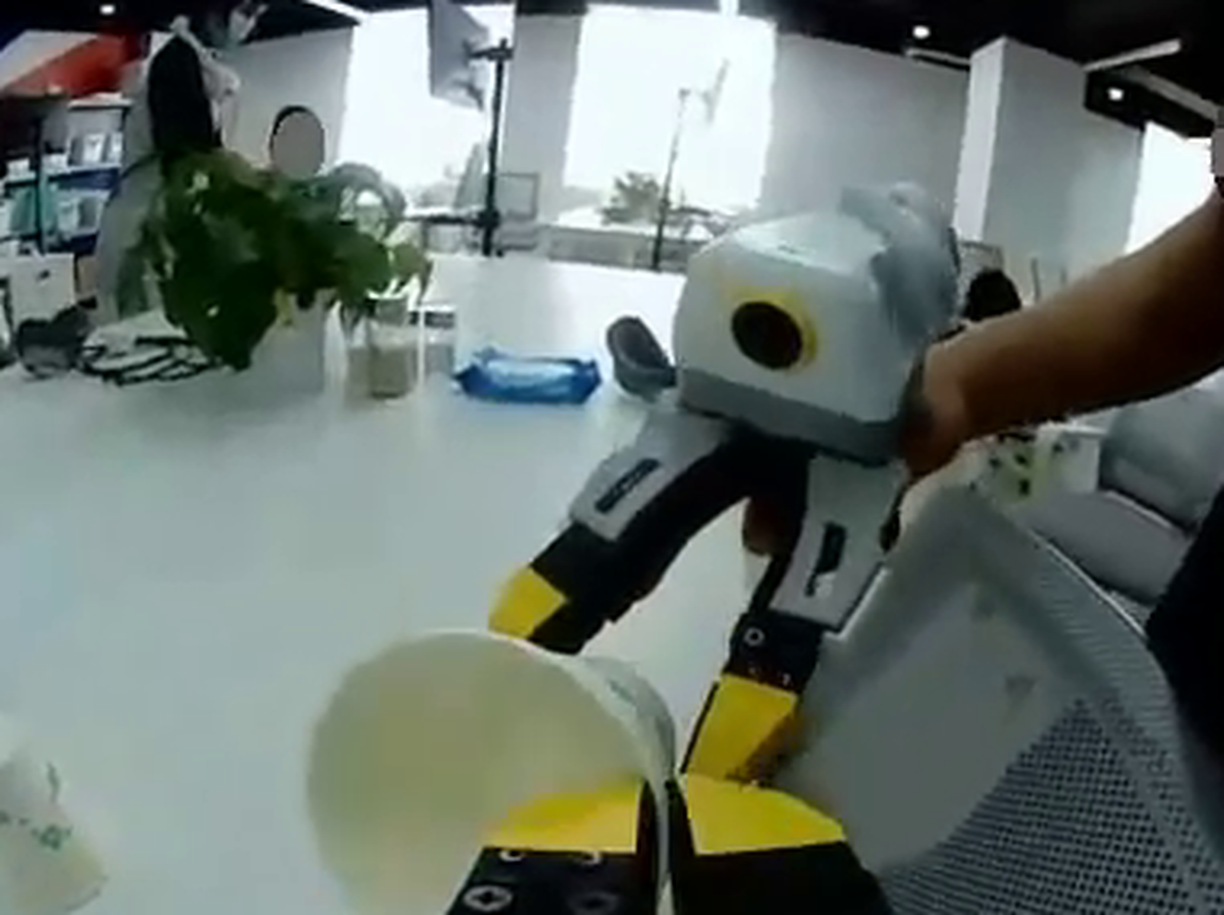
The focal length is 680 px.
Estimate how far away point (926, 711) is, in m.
0.306
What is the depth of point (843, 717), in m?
0.342
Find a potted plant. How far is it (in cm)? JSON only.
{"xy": [252, 252], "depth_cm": 61.4}
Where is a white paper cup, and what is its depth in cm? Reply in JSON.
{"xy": [451, 775], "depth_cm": 11.1}
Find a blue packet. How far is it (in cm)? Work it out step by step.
Location: (531, 374)
Endpoints: (458, 370), (595, 387)
Size in pixels = sqrt((595 - 458)**2 + (387 - 370)**2) = 138 px
Actual size ~ 17.4 cm
Distance = focal length * actual size / size in pixels = 680 * 17.4 / 138 = 85.7 cm
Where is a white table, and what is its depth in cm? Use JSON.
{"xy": [187, 557], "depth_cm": 43.3}
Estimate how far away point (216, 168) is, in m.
0.660
